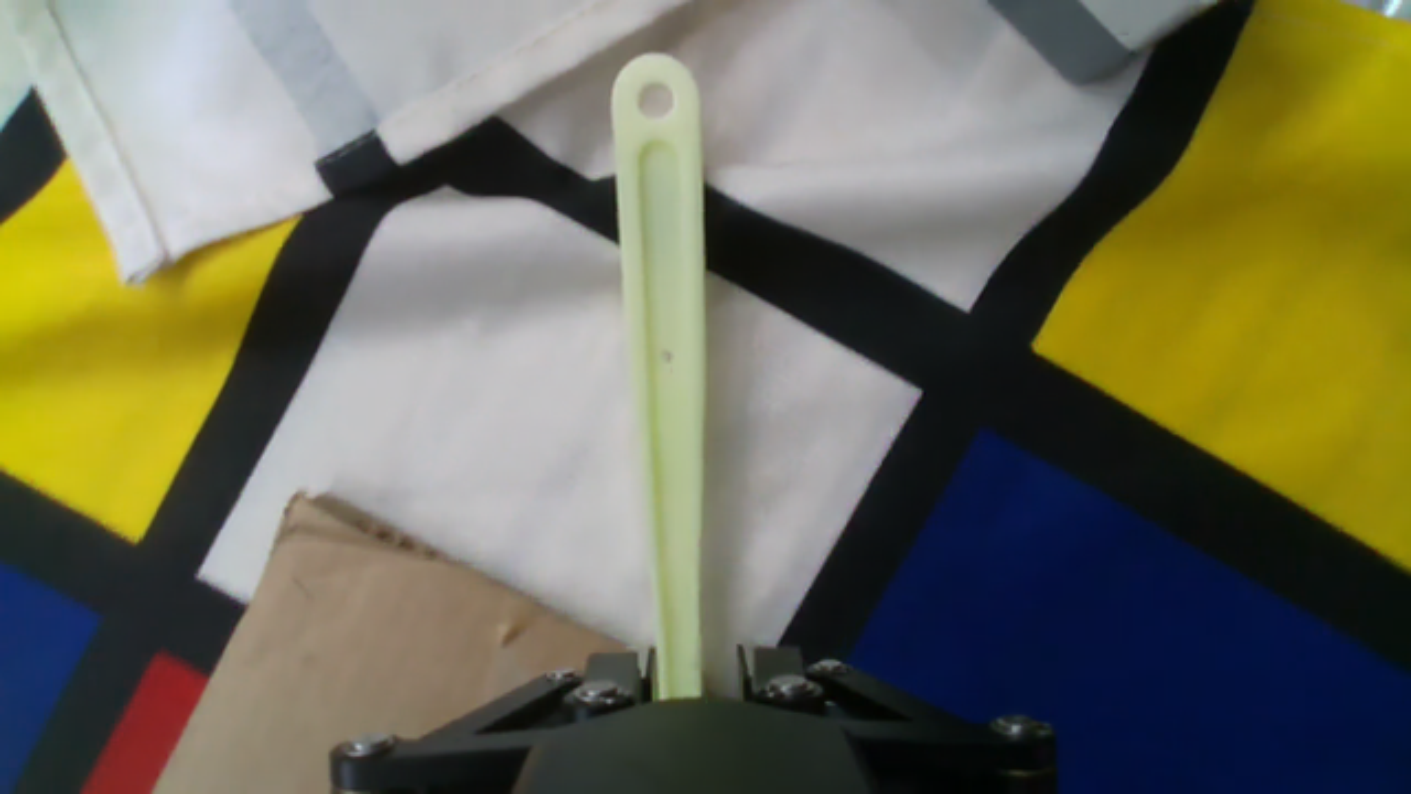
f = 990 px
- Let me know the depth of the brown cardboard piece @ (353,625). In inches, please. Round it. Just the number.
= 11
